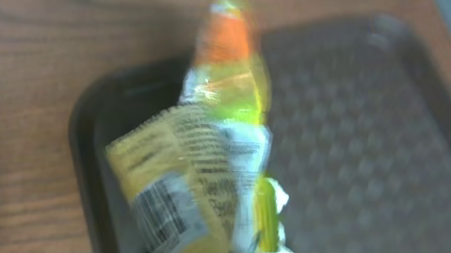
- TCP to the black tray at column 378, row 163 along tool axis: 0.143m
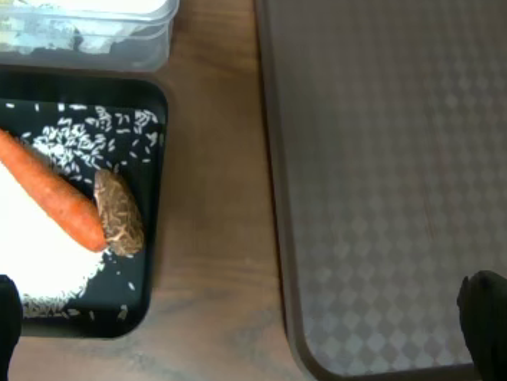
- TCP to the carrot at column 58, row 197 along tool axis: 0.214m
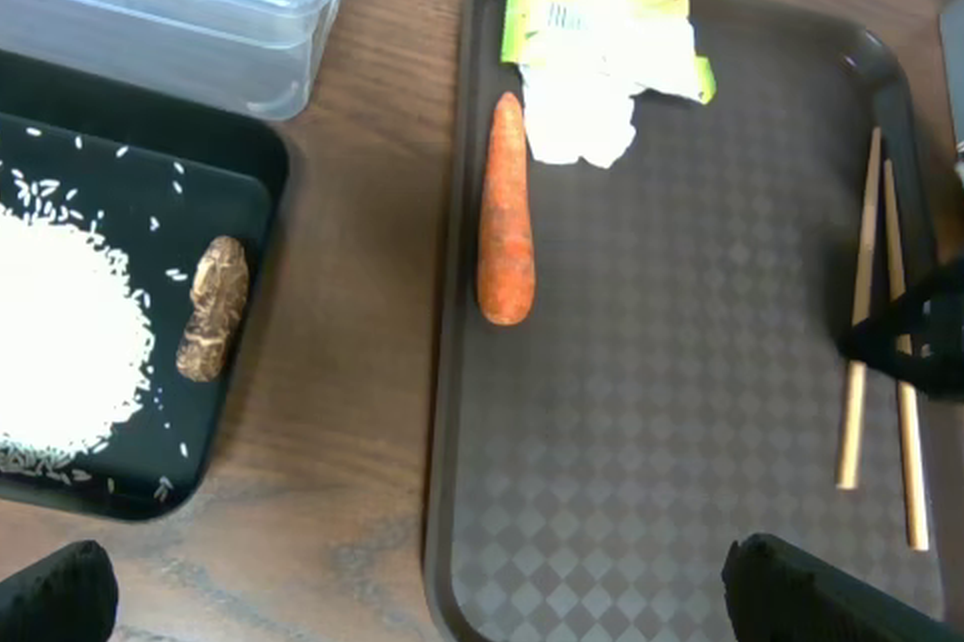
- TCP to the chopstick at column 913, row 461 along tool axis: 0.226m
